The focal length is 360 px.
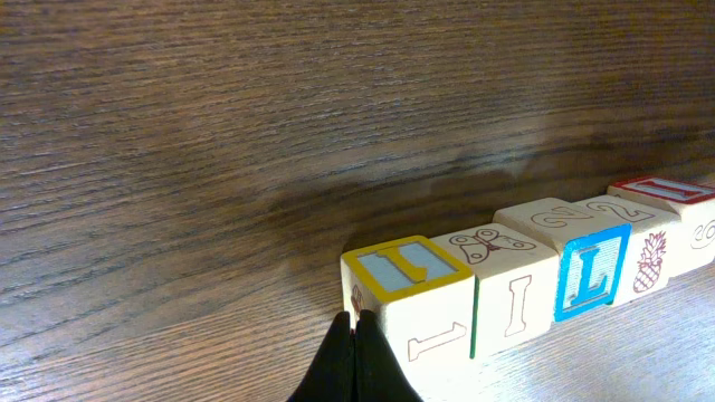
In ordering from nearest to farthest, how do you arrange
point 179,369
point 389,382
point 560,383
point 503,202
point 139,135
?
point 389,382
point 139,135
point 179,369
point 503,202
point 560,383

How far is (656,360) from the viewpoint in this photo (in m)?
0.221

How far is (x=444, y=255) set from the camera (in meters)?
0.107

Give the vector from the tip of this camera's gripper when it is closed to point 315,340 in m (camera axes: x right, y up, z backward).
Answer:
(-0.013, -0.012, -0.026)

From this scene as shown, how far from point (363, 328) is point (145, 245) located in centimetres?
6.0

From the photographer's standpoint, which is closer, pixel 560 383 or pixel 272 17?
pixel 272 17

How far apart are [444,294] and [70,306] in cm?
9.4

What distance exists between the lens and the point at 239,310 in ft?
0.353

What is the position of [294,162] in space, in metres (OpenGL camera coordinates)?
(-0.018, 0.011, -0.101)

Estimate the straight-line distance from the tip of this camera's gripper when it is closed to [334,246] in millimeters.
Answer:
28

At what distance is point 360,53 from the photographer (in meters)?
0.100

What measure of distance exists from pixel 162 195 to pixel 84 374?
54 mm

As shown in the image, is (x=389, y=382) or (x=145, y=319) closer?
(x=389, y=382)

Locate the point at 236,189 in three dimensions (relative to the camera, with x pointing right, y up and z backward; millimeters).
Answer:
(-33, 3, -97)

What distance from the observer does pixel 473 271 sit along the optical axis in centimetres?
9.7

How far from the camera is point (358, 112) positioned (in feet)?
0.342

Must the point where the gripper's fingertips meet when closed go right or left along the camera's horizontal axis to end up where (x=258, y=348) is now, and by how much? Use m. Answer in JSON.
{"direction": "left", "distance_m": 0.030}

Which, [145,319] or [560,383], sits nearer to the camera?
[145,319]

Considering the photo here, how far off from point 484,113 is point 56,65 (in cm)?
11.5

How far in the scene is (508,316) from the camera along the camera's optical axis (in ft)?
0.341

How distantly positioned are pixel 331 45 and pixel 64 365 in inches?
4.30

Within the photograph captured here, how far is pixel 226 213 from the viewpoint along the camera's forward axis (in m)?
0.098

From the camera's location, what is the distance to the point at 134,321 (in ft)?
0.318

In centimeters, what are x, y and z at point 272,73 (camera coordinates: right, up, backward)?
(-2.2, 3.3, -9.3)

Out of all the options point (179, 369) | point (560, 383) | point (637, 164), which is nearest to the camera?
point (179, 369)

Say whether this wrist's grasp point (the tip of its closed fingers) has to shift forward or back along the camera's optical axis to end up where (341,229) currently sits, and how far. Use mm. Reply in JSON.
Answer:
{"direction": "forward", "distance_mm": 18}

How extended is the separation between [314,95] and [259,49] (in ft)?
0.058
